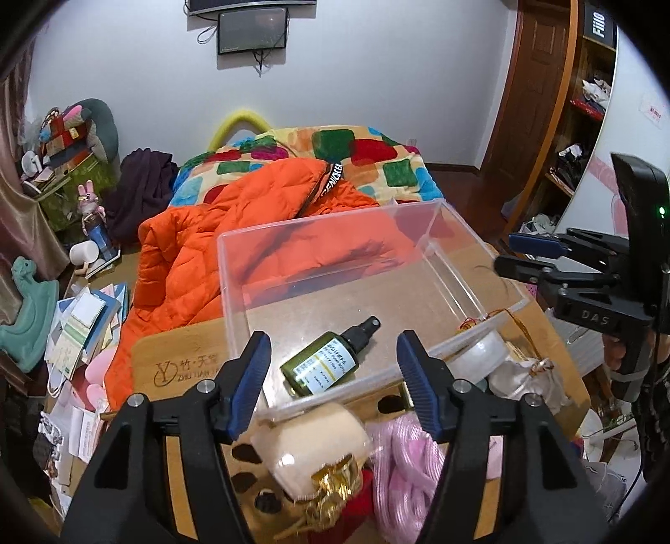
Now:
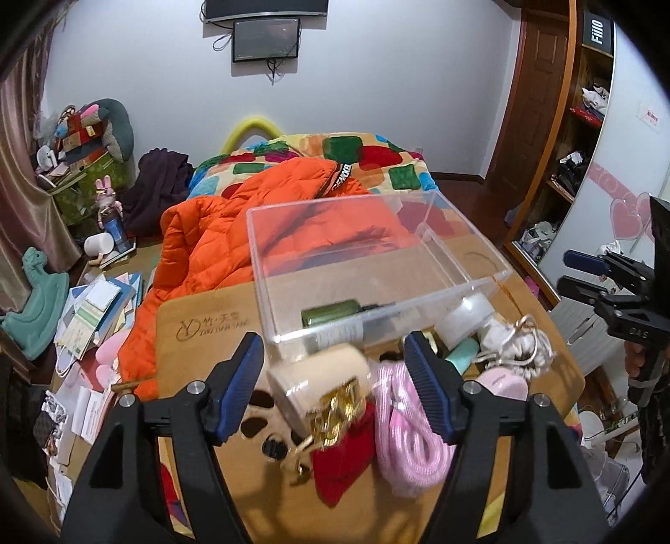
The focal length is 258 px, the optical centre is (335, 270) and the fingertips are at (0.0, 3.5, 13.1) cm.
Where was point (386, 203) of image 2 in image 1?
[384, 214]
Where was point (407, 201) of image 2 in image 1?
[409, 212]
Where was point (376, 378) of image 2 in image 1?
[374, 446]
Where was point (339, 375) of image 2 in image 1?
[332, 447]
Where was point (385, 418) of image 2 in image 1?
[384, 485]
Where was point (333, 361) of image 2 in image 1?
[325, 432]
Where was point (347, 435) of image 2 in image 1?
[342, 511]
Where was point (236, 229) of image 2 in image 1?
[213, 249]
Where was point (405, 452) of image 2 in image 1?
[407, 518]
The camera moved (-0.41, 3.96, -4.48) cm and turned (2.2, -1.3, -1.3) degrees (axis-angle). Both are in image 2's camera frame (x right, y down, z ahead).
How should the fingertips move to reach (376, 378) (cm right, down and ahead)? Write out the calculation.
In image 1: (374, 446)
Lens distortion: too large to triangulate
Depth by eye ≈ 18.2 cm
Right of the camera ≈ 3.1 cm
Down from the camera ≈ 8.3 cm
Offset = (right, down, depth) - fingertips = (3.1, 8.3, 18.2) - (0.0, 3.5, 13.1) = (3.1, 4.8, 5.1) cm
If I closed now, would that point be between the fingertips? no
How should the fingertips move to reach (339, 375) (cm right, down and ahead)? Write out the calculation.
In image 1: (332, 447)
Lens distortion: too large to triangulate
Depth by eye ≈ 17.2 cm
Right of the camera ≈ 0.3 cm
Down from the camera ≈ 7.4 cm
Offset = (right, down, depth) - fingertips = (0.3, 7.4, 17.2) - (0.0, 3.5, 13.1) = (0.3, 3.9, 4.1) cm
If I closed now, would that point be between the fingertips? no
